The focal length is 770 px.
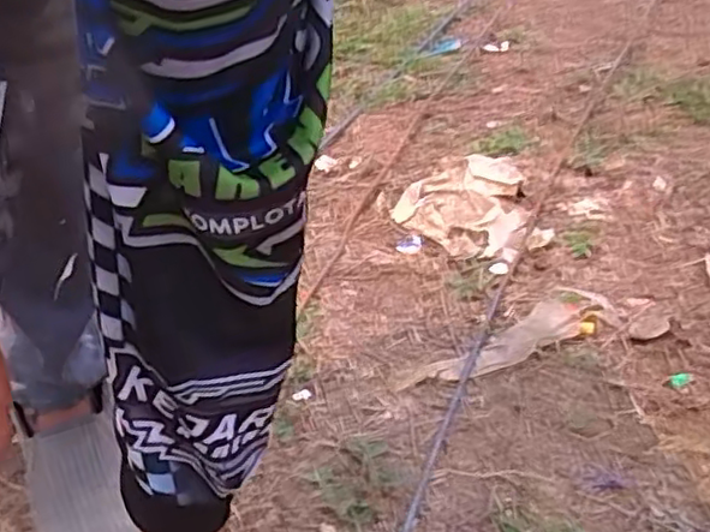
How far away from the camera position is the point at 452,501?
623 mm

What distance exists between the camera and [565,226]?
0.92m

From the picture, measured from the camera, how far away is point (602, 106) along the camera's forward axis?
1.14 meters

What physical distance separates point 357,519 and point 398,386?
0.489 feet

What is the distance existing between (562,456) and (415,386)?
0.14 metres

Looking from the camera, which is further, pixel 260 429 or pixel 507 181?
pixel 507 181

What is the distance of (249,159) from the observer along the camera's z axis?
0.28 m

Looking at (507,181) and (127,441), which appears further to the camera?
(507,181)

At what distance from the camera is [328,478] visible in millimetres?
635

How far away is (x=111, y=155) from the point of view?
0.29m

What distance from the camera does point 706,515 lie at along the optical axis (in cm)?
61.8

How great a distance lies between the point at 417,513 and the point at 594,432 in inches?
6.99

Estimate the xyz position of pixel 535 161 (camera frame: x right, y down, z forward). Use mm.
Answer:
(227, -132, 1007)

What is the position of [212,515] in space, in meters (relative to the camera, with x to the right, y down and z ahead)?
(-0.083, 0.144, 0.431)

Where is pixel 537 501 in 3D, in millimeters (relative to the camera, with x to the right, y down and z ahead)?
(145, 191, 622)

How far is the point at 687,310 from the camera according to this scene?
810 millimetres

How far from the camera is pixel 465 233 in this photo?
884 mm

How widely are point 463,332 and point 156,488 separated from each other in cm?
45.1

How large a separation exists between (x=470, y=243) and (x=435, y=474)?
0.31m

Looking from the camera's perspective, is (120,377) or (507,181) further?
(507,181)

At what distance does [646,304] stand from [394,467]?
0.33m
